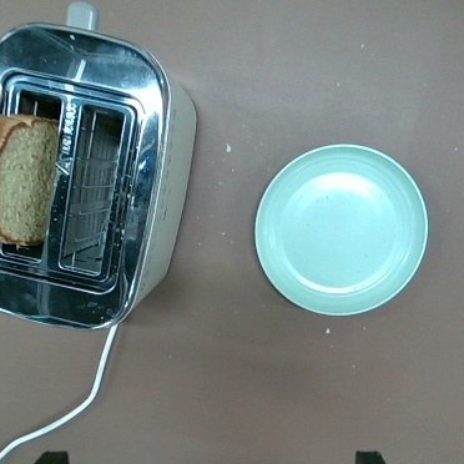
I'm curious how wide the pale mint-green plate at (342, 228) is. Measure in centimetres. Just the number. 19.7
